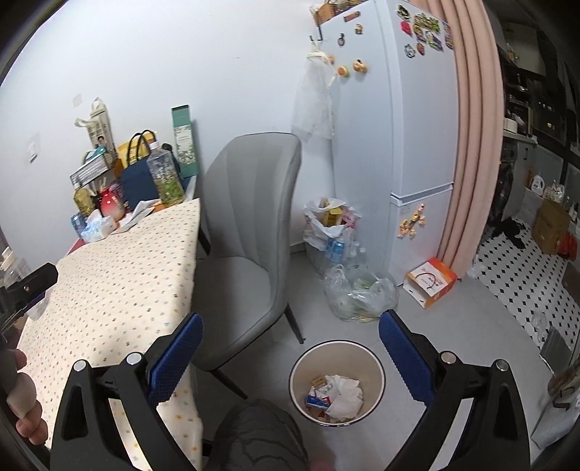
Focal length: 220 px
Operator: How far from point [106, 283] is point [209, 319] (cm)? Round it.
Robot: 36 centimetres.
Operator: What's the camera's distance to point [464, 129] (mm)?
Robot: 698 millimetres.
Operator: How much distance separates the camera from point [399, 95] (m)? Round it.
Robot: 0.57 metres.
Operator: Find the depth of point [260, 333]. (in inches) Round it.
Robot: 25 inches.
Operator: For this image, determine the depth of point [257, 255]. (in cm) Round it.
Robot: 83 centimetres.
